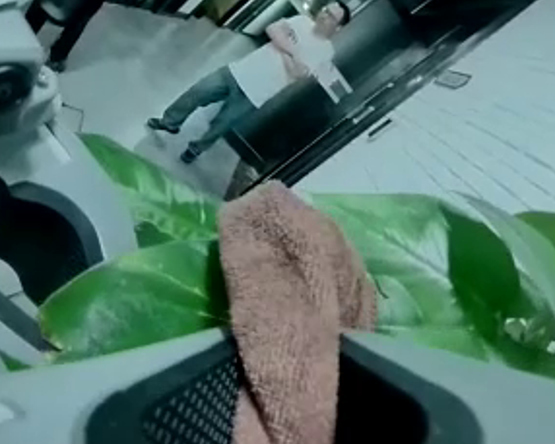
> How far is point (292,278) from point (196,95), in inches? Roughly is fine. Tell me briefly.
The real-world distance between point (292,278) and point (196,95) is approximately 96 inches.
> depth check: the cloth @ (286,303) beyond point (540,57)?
no
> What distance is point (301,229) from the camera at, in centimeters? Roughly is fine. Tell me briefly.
The camera is separated from point (301,229) by 10 centimeters.
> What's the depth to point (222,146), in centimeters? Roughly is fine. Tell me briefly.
Point (222,146) is at a depth of 301 centimeters.
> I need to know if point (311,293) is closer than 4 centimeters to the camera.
no
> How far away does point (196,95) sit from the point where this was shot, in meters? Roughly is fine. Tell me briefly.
Point (196,95) is at a depth of 2.19 meters.
